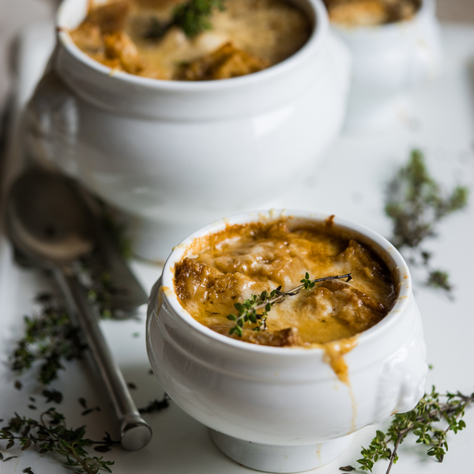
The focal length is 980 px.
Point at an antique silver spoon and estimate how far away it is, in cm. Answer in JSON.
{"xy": [56, 250], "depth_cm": 52.1}
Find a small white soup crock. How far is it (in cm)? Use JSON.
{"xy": [287, 379], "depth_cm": 34.3}
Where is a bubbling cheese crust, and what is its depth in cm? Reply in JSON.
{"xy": [285, 266], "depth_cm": 38.7}
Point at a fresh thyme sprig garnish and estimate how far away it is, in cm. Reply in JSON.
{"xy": [420, 213], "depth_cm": 53.0}
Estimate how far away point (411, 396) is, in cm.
36.0
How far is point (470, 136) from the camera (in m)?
0.619
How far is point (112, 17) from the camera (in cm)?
52.3
